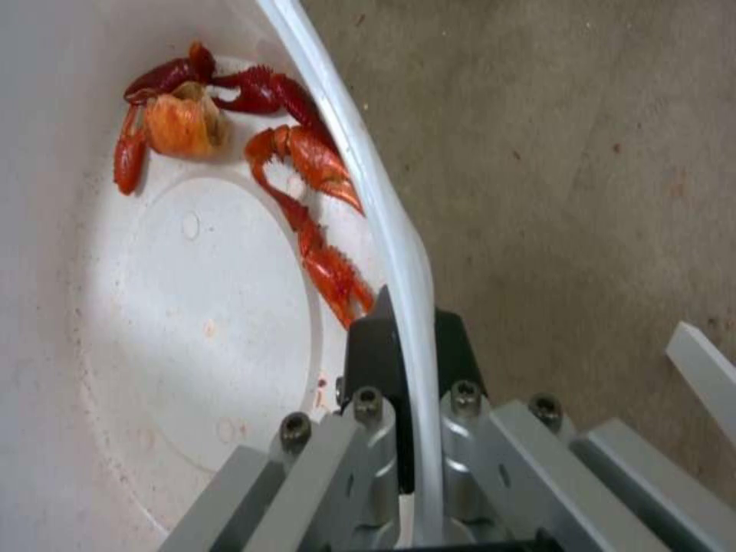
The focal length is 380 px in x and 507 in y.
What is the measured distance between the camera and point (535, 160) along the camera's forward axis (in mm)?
668

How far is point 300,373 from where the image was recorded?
178 millimetres

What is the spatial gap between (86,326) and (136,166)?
0.241 feet

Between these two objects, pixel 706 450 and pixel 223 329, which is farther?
pixel 706 450

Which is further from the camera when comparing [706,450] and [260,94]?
[706,450]

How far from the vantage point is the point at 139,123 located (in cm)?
17.8

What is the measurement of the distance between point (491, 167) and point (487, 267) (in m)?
0.14

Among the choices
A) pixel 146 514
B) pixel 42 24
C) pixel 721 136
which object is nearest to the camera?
pixel 42 24

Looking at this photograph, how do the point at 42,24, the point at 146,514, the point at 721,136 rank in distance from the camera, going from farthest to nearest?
the point at 721,136 > the point at 146,514 > the point at 42,24

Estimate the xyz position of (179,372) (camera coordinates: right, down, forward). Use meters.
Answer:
(-0.100, 0.038, 0.198)

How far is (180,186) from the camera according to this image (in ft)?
0.61

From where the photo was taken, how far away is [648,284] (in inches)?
25.10

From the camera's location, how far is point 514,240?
69.4cm

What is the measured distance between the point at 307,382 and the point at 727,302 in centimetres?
76.9

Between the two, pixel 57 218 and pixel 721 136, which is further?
pixel 721 136

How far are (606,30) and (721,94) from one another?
18.8cm

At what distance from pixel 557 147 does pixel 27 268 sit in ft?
2.33

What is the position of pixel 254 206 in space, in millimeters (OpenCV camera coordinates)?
(-53, -25, 177)

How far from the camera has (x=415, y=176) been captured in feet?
2.42

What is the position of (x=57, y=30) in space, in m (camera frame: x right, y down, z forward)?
(-0.126, -0.076, 0.152)

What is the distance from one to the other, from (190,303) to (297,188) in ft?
0.25

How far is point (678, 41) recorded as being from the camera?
1.934 feet

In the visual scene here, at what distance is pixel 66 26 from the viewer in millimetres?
152
